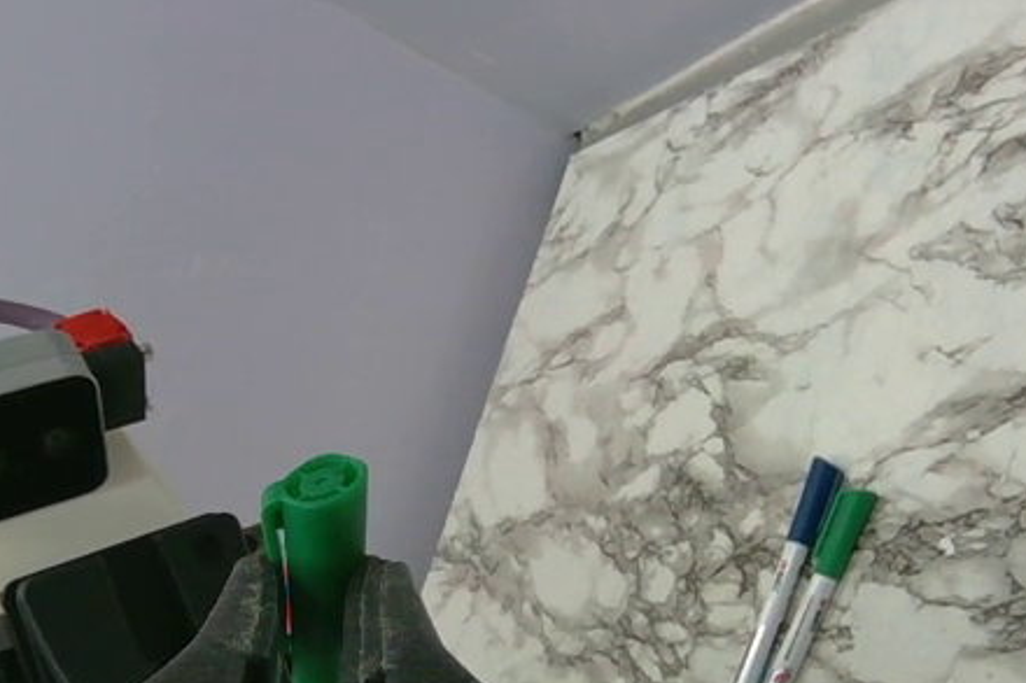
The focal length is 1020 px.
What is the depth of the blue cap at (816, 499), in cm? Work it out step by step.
True size ≈ 3.9 cm
Endpoints: (800, 545), (830, 464)
Size in pixels = √((830 - 800)² + (545 - 464)²) = 86 px
Depth = focal length · true size / size in pixels = 1020 · 3.9 / 86 = 46.3 cm
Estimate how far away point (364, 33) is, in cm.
84.5
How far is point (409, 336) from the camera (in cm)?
85.8
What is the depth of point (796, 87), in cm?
60.4
